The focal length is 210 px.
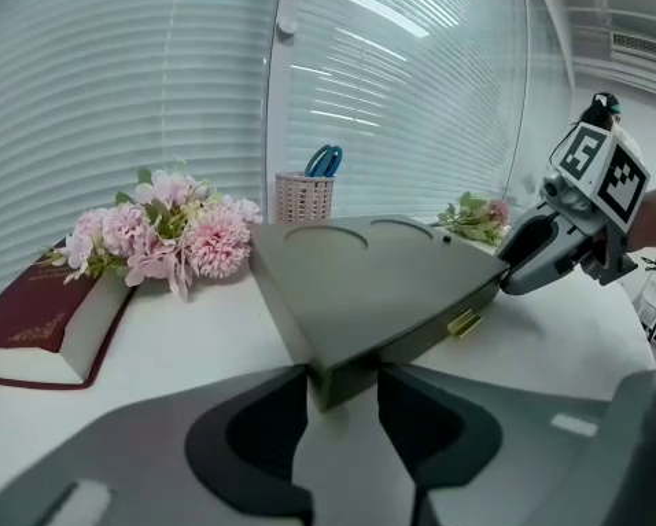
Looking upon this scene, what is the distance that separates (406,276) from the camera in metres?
0.157

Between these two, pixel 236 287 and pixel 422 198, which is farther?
pixel 422 198

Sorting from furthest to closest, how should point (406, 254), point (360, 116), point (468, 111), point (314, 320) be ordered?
1. point (468, 111)
2. point (360, 116)
3. point (406, 254)
4. point (314, 320)

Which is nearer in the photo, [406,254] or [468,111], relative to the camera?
[406,254]

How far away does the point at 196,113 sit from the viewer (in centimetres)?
24.5

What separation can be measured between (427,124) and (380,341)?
57.5 cm

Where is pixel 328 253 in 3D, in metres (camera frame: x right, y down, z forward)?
(0.000, -0.009, 0.183)

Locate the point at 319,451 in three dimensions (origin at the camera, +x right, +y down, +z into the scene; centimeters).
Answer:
(-0.7, 10.0, 8.8)

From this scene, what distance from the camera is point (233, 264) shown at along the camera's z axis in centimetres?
18.1

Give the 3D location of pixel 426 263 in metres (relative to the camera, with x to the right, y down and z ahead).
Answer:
(0.091, 0.000, 0.180)

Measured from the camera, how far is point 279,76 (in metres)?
0.247

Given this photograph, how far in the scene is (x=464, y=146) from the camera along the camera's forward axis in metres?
0.544

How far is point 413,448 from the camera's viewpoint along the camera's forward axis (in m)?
0.061

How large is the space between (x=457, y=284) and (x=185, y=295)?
235 mm

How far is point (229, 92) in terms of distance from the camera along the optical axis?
0.823 feet

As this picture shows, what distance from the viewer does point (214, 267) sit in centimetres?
17.0

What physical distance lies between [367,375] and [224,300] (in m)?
0.146

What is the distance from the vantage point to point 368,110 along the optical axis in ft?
1.193

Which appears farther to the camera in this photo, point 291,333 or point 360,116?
point 360,116

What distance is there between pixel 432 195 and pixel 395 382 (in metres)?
0.636

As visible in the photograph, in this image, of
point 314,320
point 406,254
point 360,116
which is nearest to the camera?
point 314,320

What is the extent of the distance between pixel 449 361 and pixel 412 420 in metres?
0.102

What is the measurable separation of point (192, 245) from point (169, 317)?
7.0cm
